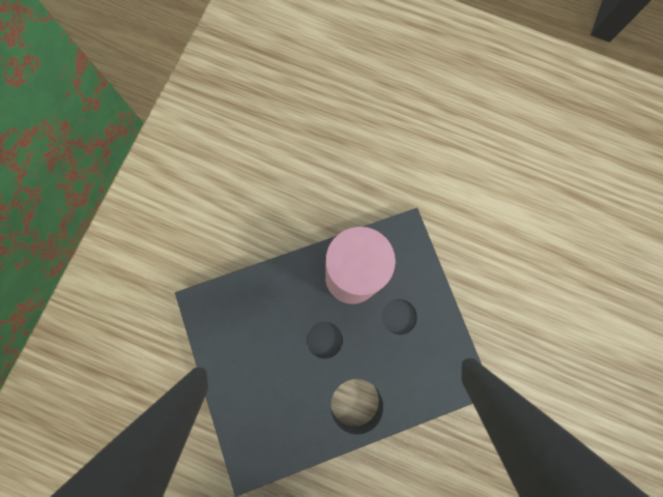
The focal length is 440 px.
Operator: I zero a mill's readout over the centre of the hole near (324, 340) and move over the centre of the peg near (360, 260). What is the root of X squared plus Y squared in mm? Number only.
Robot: 37
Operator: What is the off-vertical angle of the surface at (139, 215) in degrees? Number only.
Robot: 90
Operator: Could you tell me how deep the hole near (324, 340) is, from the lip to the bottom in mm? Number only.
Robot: 7
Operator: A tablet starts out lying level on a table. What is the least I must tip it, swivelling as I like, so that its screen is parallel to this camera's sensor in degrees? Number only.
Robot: 11
